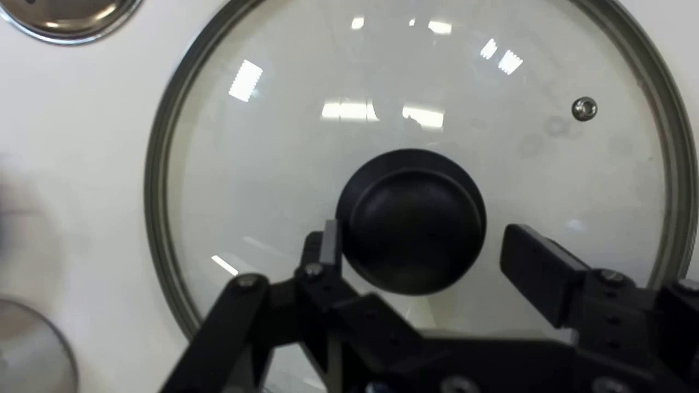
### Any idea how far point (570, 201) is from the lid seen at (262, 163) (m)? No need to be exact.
Roughly 0.15 metres

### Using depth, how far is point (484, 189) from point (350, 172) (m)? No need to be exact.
Roughly 0.07 metres

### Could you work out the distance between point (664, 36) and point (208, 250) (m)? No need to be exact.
Roughly 0.24 metres

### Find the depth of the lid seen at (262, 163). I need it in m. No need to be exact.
Roughly 0.20 metres

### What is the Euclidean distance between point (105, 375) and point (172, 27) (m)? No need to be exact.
Roughly 0.19 metres

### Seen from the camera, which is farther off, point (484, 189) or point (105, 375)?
Point (105, 375)

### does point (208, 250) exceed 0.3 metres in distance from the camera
No

